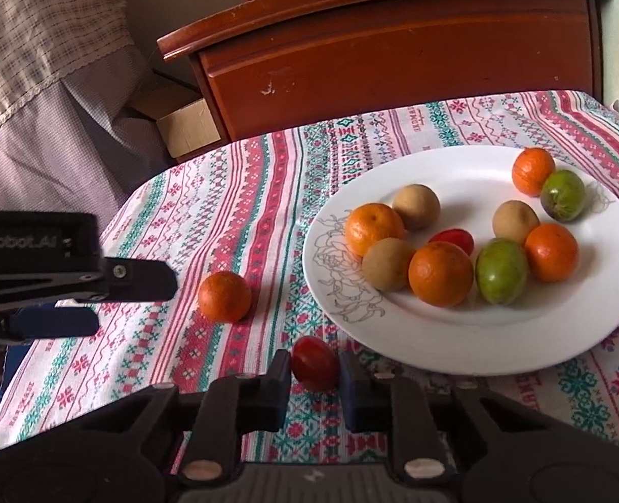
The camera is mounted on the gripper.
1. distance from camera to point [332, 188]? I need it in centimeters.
About 29.4 cm.
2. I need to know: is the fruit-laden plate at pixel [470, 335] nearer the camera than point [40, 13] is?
Yes.
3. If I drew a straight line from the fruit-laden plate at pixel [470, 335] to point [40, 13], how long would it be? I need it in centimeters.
About 63.8 cm.
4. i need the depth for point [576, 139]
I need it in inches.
About 10.5 in.
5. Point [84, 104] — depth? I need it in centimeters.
About 44.9 cm.
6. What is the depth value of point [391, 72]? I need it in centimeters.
About 34.5 cm.
